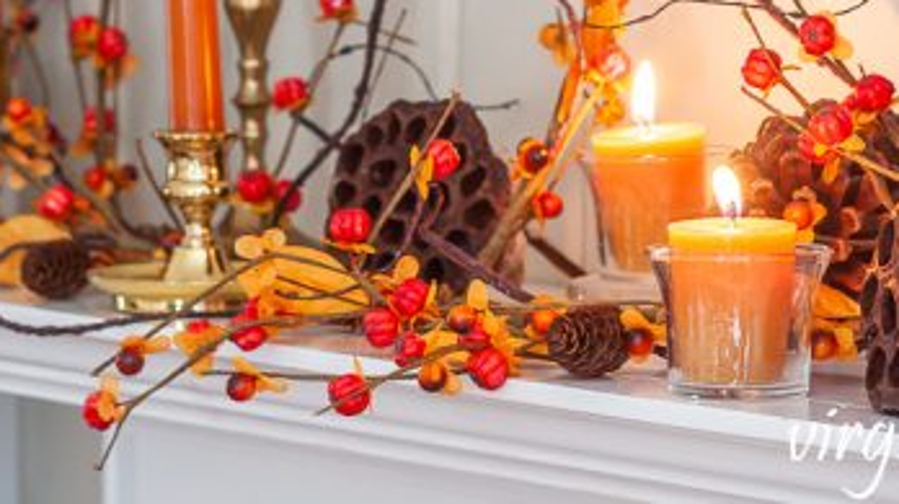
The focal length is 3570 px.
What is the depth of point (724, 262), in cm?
129.7
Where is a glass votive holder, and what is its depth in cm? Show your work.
Location: (740, 321)
Edge pixels: (667, 339), (809, 303)
Size in the image = √((809 − 667)² + (339 − 303)²) = 146 px
Physical size ≈ 5.4 cm
Distance = focal length × physical size ÷ size in the image = 3570 × 5.4 ÷ 146 = 132.0 cm
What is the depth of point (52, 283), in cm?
155.0
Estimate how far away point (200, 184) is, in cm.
149.4
